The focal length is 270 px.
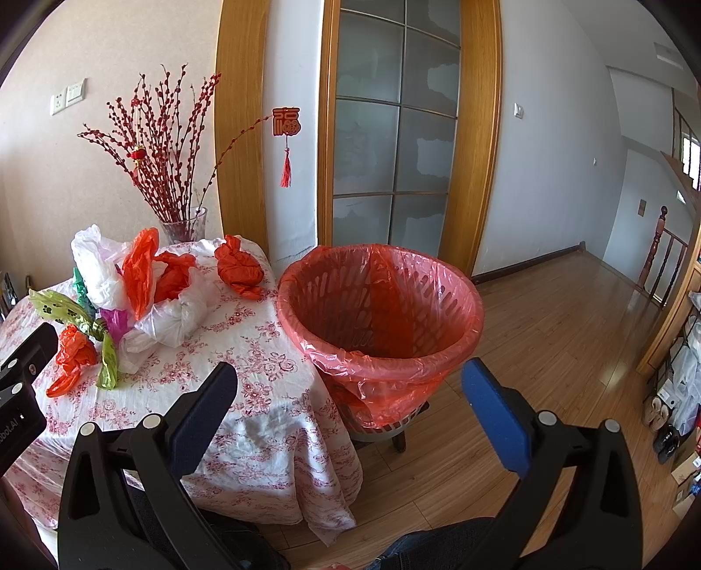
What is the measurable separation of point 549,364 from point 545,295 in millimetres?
795

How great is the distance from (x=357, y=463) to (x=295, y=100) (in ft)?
3.33

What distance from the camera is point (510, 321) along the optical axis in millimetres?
1406

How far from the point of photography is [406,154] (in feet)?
4.42

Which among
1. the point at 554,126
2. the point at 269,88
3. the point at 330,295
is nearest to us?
the point at 330,295

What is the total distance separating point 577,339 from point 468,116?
1538mm

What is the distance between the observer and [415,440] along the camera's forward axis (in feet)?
2.68

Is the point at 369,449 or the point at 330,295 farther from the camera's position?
the point at 369,449

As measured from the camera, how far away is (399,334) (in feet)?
1.69

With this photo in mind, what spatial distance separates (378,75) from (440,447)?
5.385ft

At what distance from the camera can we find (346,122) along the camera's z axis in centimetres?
113.1

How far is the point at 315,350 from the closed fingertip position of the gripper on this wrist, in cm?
14.1

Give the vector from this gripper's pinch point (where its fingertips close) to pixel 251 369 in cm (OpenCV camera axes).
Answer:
(-10.0, 4.8, 12.1)

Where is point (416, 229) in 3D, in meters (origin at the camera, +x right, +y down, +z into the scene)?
(0.417, -0.349, 1.632)

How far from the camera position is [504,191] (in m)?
1.41

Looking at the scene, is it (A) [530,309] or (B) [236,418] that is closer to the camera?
(B) [236,418]

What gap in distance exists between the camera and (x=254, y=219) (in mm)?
887

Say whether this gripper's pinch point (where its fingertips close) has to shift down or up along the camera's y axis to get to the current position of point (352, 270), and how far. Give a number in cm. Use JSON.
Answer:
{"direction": "up", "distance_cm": 6.2}

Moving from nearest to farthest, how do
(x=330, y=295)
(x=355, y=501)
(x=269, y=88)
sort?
1. (x=330, y=295)
2. (x=355, y=501)
3. (x=269, y=88)

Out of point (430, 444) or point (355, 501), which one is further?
point (430, 444)

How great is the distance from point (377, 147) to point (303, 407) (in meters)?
1.33

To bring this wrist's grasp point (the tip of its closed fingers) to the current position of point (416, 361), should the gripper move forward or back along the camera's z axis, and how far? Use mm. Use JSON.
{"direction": "forward", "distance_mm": 120}

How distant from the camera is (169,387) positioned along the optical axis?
0.21m

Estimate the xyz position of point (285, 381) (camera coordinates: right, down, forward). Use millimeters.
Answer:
(-62, 92, 242)

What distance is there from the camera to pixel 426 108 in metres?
1.24

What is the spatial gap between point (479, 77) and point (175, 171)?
5.101ft

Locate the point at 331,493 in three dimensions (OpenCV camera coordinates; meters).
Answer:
(-0.029, 0.336, 0.339)
